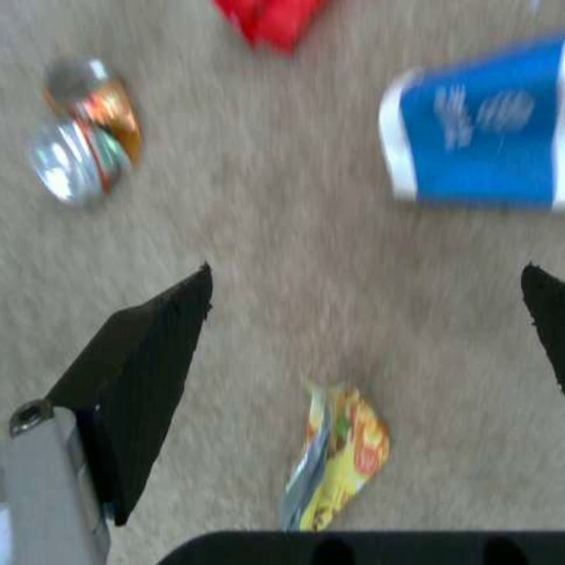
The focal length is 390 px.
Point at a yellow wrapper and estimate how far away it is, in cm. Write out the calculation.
Position in the image: (337, 455)
Opposite edges: (301, 454), (379, 471)
Span in pixels = sqrt((379 - 301)**2 + (471 - 454)**2) = 80 px
Real span ~ 4.7 cm
Distance = focal length * real span / span in pixels = 390 * 4.7 / 80 = 22.9 cm
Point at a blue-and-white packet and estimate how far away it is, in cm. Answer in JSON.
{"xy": [502, 141], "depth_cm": 19.6}
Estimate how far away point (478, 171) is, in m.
0.209
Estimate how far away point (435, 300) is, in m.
0.239
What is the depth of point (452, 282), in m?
0.238
